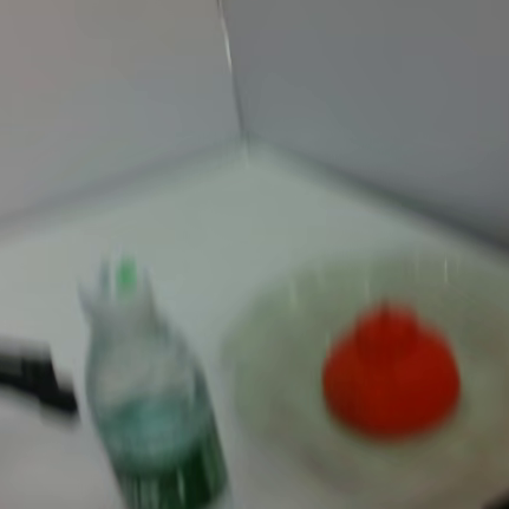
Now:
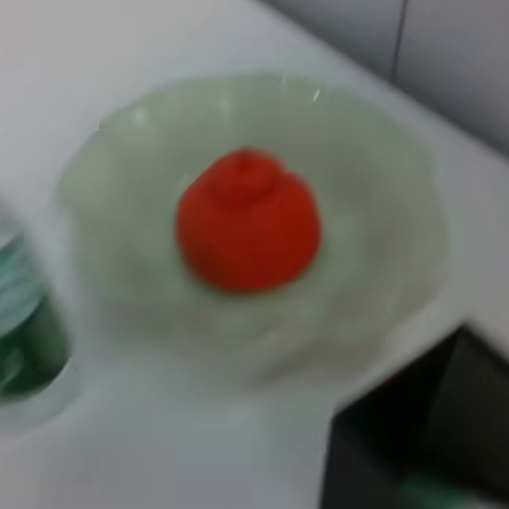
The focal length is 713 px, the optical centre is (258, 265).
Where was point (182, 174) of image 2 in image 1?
[326, 335]
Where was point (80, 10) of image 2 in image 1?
[236, 210]
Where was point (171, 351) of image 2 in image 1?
[320, 496]
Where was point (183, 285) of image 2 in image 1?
[330, 434]
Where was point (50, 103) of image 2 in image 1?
[211, 283]
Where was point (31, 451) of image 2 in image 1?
out of view
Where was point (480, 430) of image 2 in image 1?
out of view
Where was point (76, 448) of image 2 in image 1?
out of view
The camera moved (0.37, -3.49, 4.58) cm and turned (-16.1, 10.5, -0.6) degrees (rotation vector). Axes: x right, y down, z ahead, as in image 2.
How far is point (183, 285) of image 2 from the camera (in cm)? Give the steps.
In image 1: (330, 434)
Lens distortion: small
Without the rotation = (330, 434) rotated by (16.1, -10.5, 0.6) degrees = (197, 230)
Shift in y = 230 − 285 = -55 px
Pixels from centre = 230 − 265 = -35 px
Depth = (focal length × move down − pixels from centre × move ahead) ÷ shift = (713 × (-3.49) − (-35) × 4.58) ÷ (-55) = (-2488.37 − (-160.3)) ÷ (-55) = -2328.07 ÷ (-55) = 42.3 cm
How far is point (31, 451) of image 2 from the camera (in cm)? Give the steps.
In image 1: out of view, so can't triangulate
Depth by eye ≈ 36.2 cm
